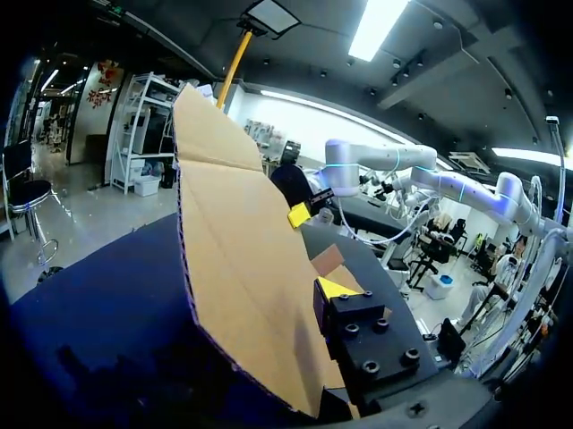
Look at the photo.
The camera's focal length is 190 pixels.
Query: Please tell me the depth of pixel x=385, y=138 as seen from the camera. Use centimetres.
Result: 448 cm
Query: Estimate the distance from the camera to pixel x=365, y=203. Use centimetres.
Result: 218 cm
Query: Ranking pixel x=398, y=126 and pixel x=420, y=263 by distance from the camera, which comes out farther?
Result: pixel x=398, y=126
Query: Distance between pixel x=398, y=126 and pixel x=420, y=263 please
Use centimetres.
Result: 371 cm
